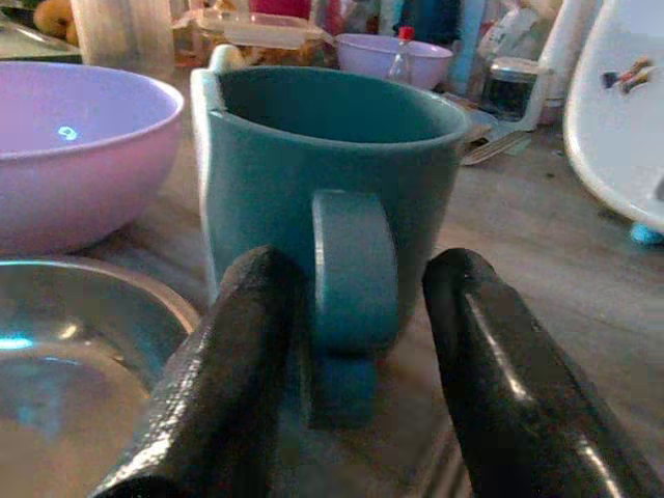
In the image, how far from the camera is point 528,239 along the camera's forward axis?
250 mm

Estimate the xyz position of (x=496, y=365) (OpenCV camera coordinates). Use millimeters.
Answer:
(25, 18, 63)

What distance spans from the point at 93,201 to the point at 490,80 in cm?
39.7

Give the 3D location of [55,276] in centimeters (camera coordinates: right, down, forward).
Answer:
(-9.7, 1.2, 14.7)

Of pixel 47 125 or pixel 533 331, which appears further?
pixel 47 125

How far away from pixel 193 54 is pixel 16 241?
422mm

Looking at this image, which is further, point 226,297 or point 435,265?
point 435,265

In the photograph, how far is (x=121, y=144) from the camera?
0.158m

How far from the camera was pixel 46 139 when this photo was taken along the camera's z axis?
227mm

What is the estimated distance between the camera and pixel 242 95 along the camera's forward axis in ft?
0.480

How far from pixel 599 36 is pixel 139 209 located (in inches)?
11.97

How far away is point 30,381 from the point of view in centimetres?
13.4

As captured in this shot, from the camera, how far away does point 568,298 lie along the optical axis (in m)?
0.200

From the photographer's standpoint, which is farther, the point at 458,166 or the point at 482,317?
the point at 458,166

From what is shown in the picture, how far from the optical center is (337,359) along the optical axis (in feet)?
0.249

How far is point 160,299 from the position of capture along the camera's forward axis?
13.8 cm

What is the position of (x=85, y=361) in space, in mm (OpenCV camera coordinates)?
(-82, 40, 140)

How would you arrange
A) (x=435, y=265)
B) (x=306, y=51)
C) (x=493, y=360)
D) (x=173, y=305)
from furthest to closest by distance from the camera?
(x=306, y=51), (x=173, y=305), (x=435, y=265), (x=493, y=360)

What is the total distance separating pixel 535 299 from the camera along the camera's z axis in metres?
0.197

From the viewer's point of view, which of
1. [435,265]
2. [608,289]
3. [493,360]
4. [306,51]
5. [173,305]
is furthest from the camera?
[306,51]

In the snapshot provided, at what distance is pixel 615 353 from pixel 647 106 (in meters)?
0.165

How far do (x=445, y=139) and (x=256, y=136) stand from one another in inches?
1.81

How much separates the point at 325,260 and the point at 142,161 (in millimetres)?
128
